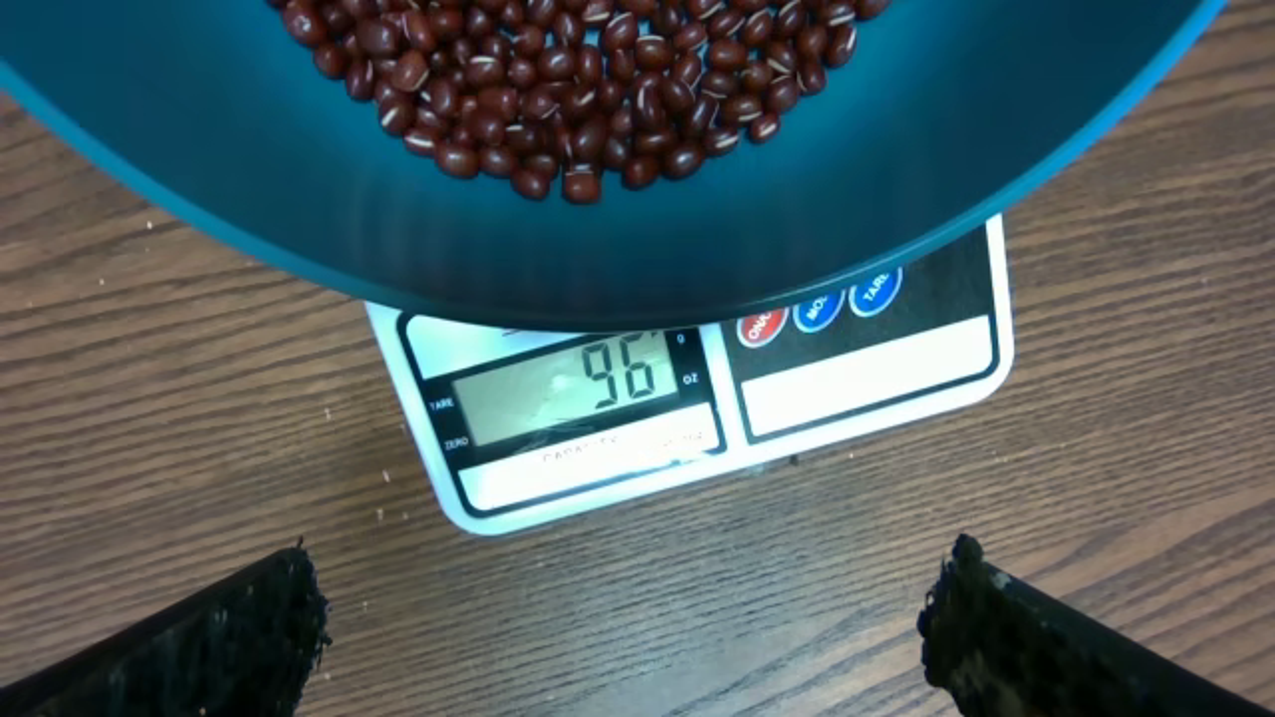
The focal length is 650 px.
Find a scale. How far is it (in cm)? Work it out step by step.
Location: (568, 421)
Opposite edges: (409, 423), (1010, 338)
Size in the image = √((1010 - 409)² + (423 - 338)²) = 607 px
True size ≈ 15.2 cm
Distance = focal length · true size / size in the image = 650 · 15.2 / 607 = 16.3 cm
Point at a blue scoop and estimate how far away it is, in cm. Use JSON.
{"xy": [981, 88], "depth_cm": 9.4}
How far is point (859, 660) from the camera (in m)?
0.19
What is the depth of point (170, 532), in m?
0.17
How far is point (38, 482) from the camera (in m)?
0.17
